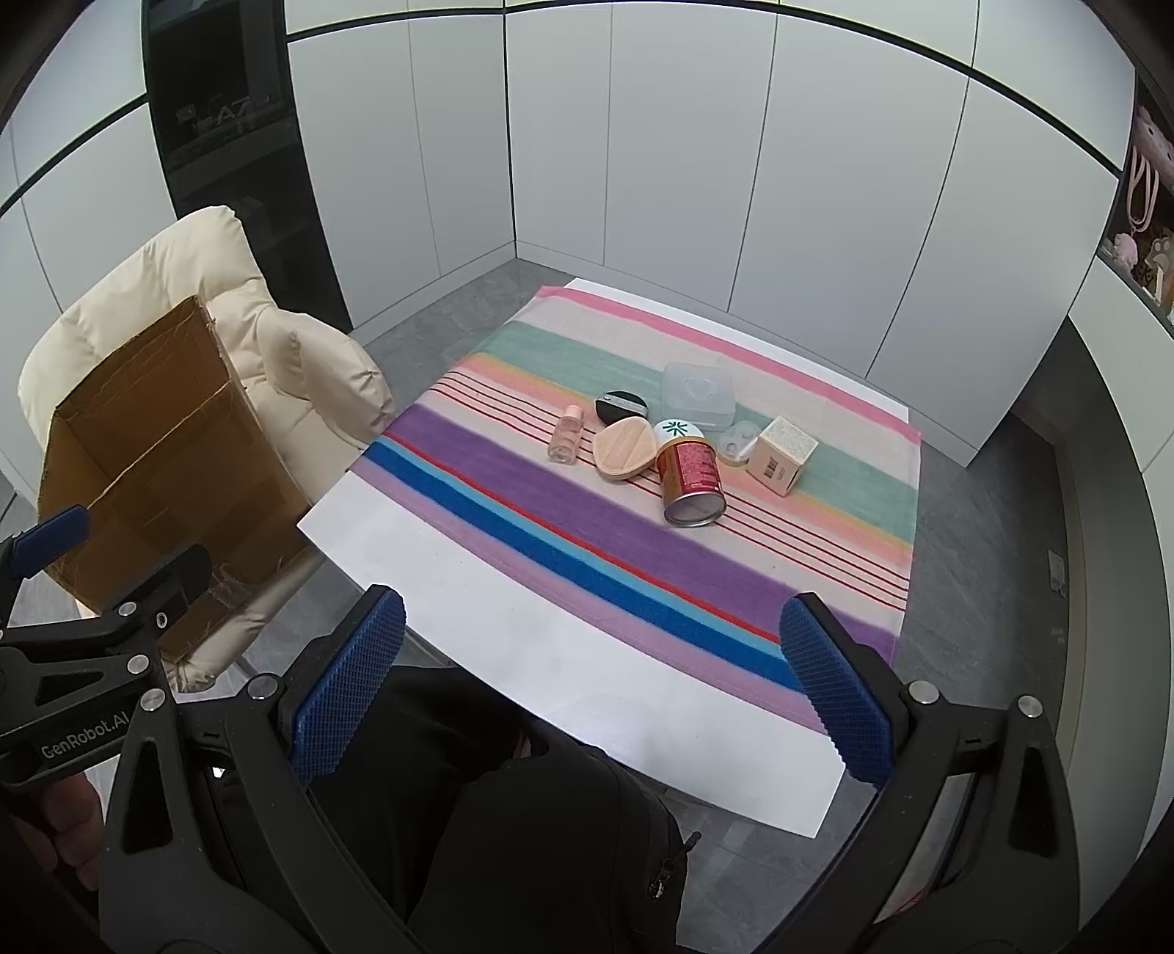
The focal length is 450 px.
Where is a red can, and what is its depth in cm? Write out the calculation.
Position in the image: (687, 461)
Opposite edges: (683, 436), (697, 525)
Span in the image = sqrt((697 - 683)^2 + (525 - 436)^2) = 90 px
Physical span: about 8.1 cm
Depth = focal length * physical span / span in the image = 450 * 8.1 / 90 = 40.5 cm
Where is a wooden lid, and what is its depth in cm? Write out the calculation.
Position in the image: (625, 445)
Opposite edges: (595, 463), (653, 434)
Span in the image = sqrt((653 - 595)^2 + (463 - 434)^2) = 65 px
Physical span: about 6.2 cm
Depth = focal length * physical span / span in the image = 450 * 6.2 / 65 = 42.9 cm
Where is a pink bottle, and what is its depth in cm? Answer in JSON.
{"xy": [564, 442], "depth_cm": 45.6}
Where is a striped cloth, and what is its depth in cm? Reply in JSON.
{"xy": [698, 597], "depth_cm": 35.7}
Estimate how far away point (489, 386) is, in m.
0.516
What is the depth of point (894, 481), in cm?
43.6
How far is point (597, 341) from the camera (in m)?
0.571
